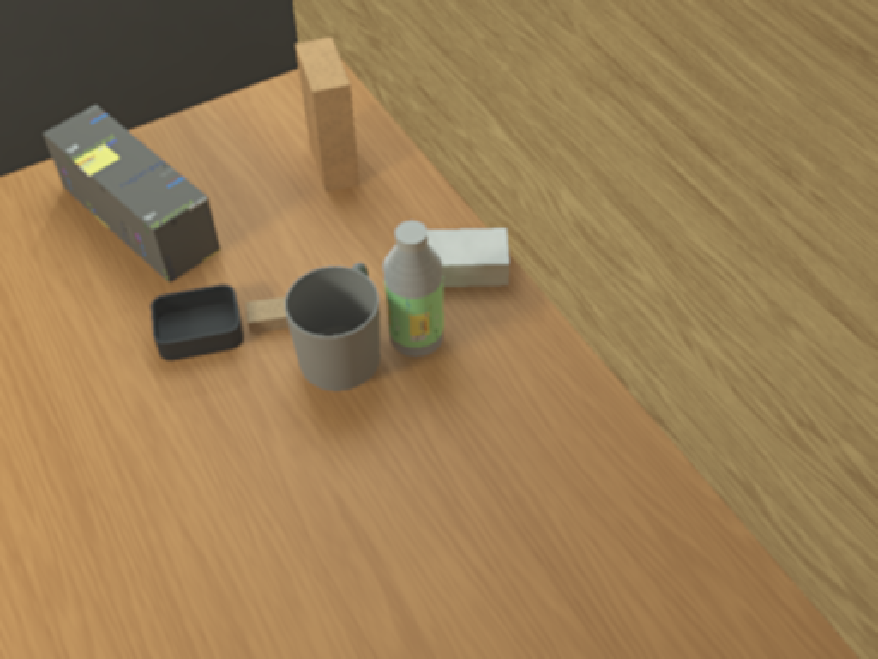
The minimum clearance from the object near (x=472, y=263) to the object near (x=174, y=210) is 21.2 cm.
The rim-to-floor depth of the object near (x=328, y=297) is 8.8 cm.
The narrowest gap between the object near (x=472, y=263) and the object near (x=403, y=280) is 3.6 cm.
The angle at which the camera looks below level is 51°.
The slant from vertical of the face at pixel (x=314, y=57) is 90°.
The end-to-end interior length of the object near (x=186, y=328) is 8.3 cm.
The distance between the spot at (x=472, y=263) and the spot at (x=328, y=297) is 15.9 cm.
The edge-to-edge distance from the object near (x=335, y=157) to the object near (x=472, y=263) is 12.5 cm.
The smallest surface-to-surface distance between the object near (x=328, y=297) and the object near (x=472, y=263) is 4.9 cm.
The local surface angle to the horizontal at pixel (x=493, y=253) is 0°.
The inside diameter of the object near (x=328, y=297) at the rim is 8.8 cm.
